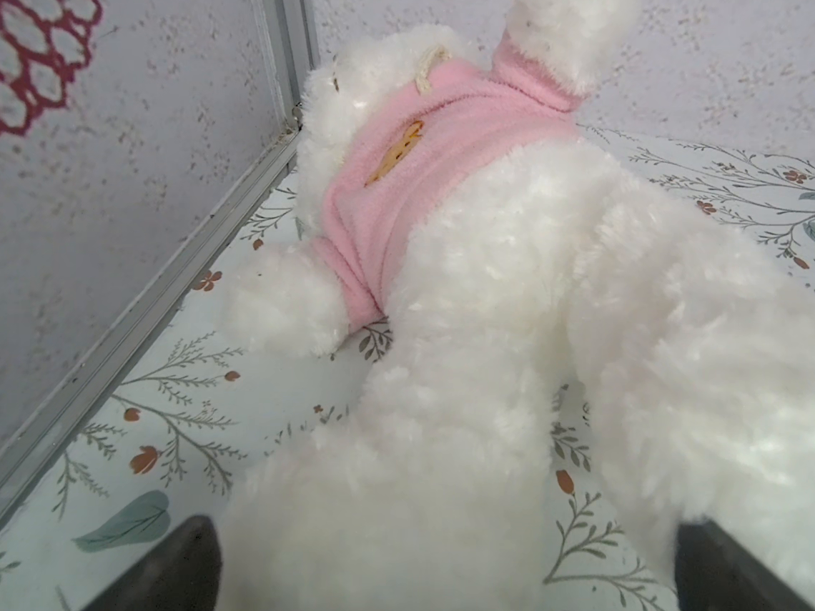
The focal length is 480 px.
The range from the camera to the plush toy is 6.2 inches.
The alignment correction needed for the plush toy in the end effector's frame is 1.1 inches right and 0.6 inches up.
